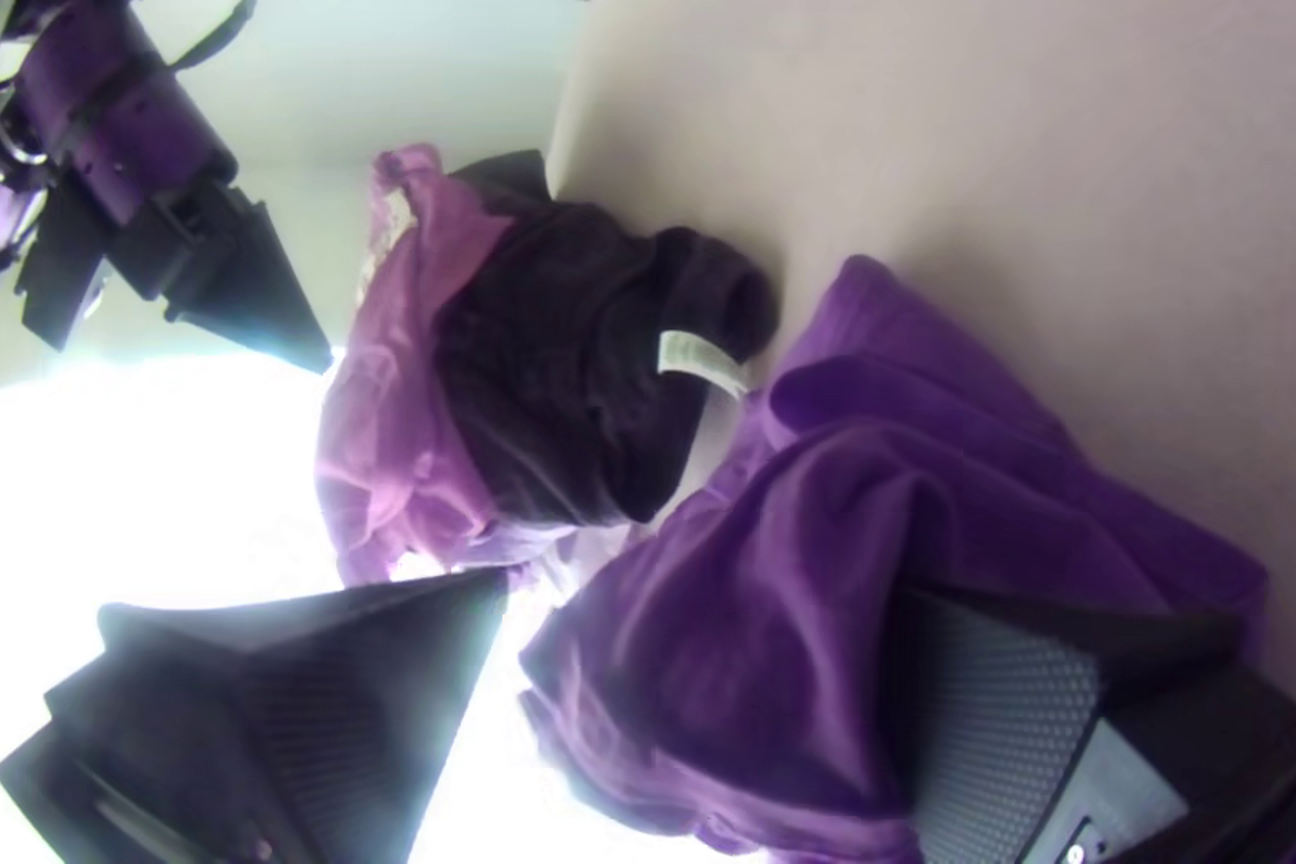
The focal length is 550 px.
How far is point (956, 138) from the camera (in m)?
0.132
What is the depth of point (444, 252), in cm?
28.6
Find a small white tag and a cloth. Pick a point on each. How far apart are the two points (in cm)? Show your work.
Small white tag: at (688, 356), depth: about 21.9 cm
Cloth: at (668, 628), depth: about 9.5 cm
Offset in the image plane: about 6.8 cm
Depth offset = 21.9 - 9.5 = 12.4 cm
Distance = sqrt(offset in the image plane^2 + depth offset^2) = sqrt(6.8^2 + 12.4^2) = 14.1 cm
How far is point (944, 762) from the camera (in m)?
0.066
